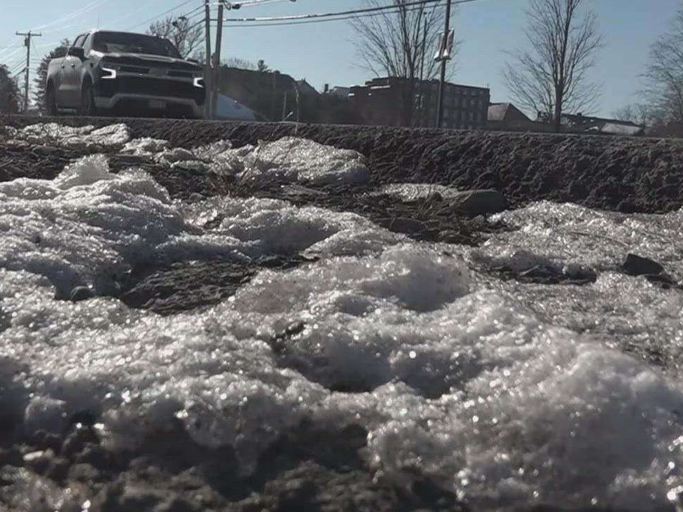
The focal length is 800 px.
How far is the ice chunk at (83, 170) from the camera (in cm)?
374.6
